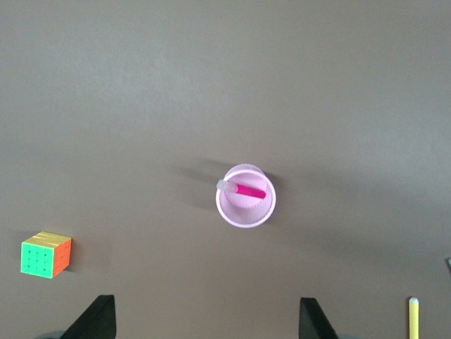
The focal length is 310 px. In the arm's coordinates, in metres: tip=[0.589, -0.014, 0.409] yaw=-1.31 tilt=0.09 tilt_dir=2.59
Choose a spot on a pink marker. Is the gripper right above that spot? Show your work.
Pink marker: pixel (223, 185)
Going straight down, the gripper lands at: (236, 198)
Error right in the image ≈ -0.014 m
Error up in the image ≈ 0.035 m
Image right, in the arm's axes = (cos(yaw), sin(yaw)) = (cos(-1.31), sin(-1.31)) = (0.258, -0.966)
Image up, in the arm's axes = (-sin(yaw), cos(yaw)) = (0.966, 0.258)
Move = error right × image right + error up × image up = -0.014 × (0.258, -0.966) + 0.035 × (0.966, 0.258) = (0.030, 0.023) m
Target = tip + move = (0.589, -0.014) + (0.030, 0.023) = (0.619, 0.009) m
Length of the move = √(0.030² + 0.023²) = 0.038 m
Lined up (within 0.02 m)? 0.038 ≥ 0.02, so no
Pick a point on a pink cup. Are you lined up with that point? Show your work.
Pink cup: pixel (243, 210)
Going straight down, the gripper lands at: (236, 198)
Error right in the image ≈ 0.014 m
Error up in the image ≈ -0.020 m
Image right, in the arm's axes = (cos(yaw), sin(yaw)) = (cos(-1.31), sin(-1.31)) = (0.258, -0.966)
Image up, in the arm's axes = (-sin(yaw), cos(yaw)) = (0.966, 0.258)
Move = error right × image right + error up × image up = 0.014 × (0.258, -0.966) + (-0.020) × (0.966, 0.258) = (-0.016, -0.019) m
Target = tip + move = (0.589, -0.014) + (-0.016, -0.019) = (0.573, -0.033) m
Length of the move = √((-0.016)² + (-0.019)²) = 0.025 m
Lined up (within 0.02 m)? 0.025 ≥ 0.02, so no
